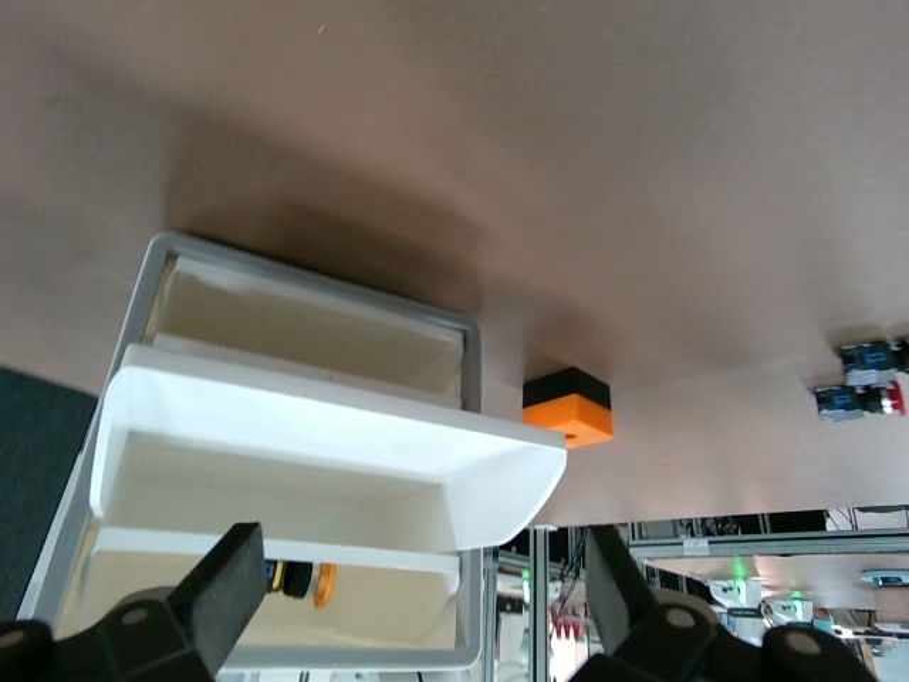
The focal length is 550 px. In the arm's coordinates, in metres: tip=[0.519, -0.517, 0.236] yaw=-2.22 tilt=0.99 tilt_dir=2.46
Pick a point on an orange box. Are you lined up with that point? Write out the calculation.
Orange box: pixel (570, 408)
Spot straight below the gripper: (461, 48)
Gap right in the picture ≈ 0.116 m
Gap up in the picture ≈ -0.376 m
Picture right, in the arm's axes = (cos(yaw), sin(yaw)) = (cos(-2.22), sin(-2.22)) = (-0.605, -0.797)
Picture up, in the arm's axes = (-sin(yaw), cos(yaw)) = (0.797, -0.605)
Move = gap right · picture right + gap up · picture up = 0.116 · (-0.605, -0.797) + (-0.376) · (0.797, -0.605) = (-0.370, 0.135) m
New position = tip + move = (0.519, -0.517) + (-0.370, 0.135) = (0.149, -0.382) m
Length of the move = √((-0.370)² + 0.135²) = 0.394 m
Lined up (within 0.02 m)? 0.394 ≥ 0.02, so no
